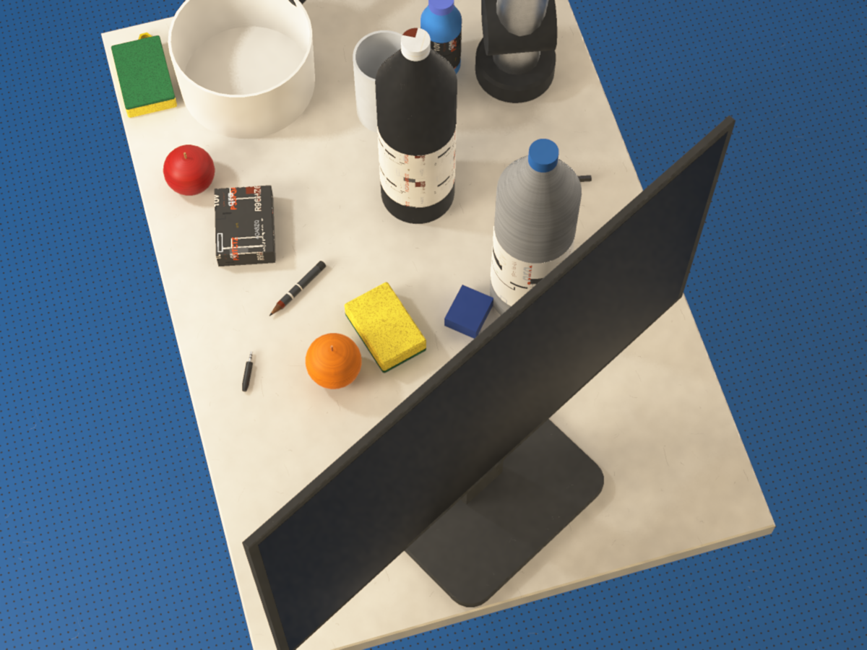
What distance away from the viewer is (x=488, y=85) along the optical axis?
2.04 m

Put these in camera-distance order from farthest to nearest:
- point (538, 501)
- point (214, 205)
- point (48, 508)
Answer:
point (48, 508)
point (214, 205)
point (538, 501)

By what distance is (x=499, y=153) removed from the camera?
2.02 m

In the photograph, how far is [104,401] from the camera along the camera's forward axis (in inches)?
104.14

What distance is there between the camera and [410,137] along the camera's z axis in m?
1.81

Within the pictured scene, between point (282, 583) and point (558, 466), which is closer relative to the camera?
point (282, 583)

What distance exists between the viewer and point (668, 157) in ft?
9.31

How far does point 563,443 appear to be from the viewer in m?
1.85

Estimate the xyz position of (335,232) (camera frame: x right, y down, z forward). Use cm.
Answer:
(-11.5, -10.8, 197.7)

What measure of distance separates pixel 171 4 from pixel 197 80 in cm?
96.1

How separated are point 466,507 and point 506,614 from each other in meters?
0.72

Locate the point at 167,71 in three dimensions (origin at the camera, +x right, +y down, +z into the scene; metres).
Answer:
(-0.323, -0.309, 2.045)

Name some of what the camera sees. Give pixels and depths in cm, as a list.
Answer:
- monitor (487, 425): 161.6 cm
- sponge (144, 76): 204.2 cm

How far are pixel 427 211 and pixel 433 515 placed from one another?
1.355 feet

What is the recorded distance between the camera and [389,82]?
1765 millimetres

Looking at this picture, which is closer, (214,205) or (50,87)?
(214,205)

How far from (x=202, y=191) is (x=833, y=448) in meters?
1.15

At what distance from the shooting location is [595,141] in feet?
6.67
